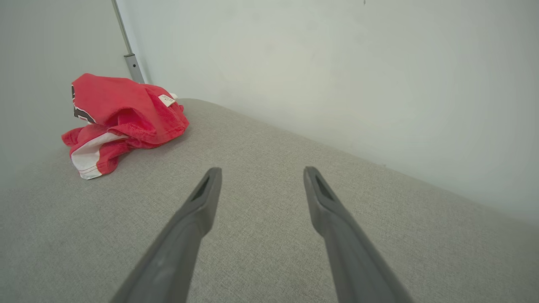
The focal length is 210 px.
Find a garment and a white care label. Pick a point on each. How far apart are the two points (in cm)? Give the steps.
Garment: at (132, 112), depth ≈ 30.7 cm
White care label: at (167, 100), depth ≈ 37.3 cm
Offset in the image plane ≈ 4.1 cm
Depth offset = 37.3 - 30.7 = 6.6 cm
Total distance = sqrt(offset in the image plane^2 + depth offset^2) = sqrt(4.1^2 + 6.6^2) = 7.8 cm
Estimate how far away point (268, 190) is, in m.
0.292
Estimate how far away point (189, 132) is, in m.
0.409
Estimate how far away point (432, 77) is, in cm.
36.5
